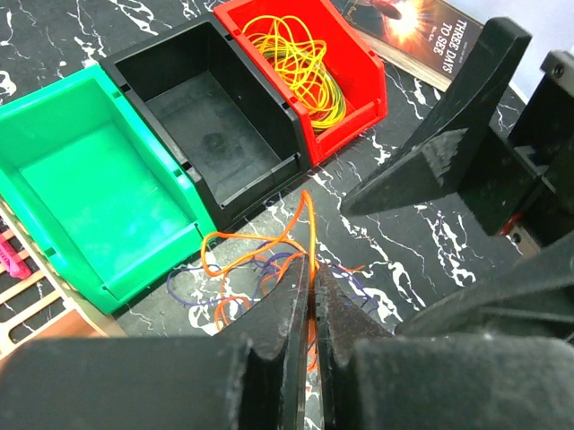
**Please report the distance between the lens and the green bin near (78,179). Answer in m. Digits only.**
0.40

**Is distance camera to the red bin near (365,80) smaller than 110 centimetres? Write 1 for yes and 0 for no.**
1

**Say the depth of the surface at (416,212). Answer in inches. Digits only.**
18

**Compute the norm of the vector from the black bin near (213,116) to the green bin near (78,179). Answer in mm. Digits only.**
151

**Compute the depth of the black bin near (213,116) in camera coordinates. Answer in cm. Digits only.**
44

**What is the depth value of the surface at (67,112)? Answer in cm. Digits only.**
37

